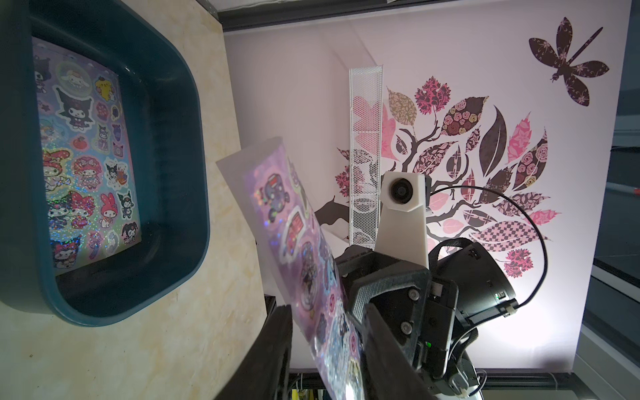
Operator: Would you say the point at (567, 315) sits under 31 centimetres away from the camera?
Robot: no
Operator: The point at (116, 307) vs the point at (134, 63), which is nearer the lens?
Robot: the point at (116, 307)
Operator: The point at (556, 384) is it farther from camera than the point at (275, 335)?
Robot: yes
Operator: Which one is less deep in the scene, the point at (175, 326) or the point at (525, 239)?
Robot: the point at (175, 326)
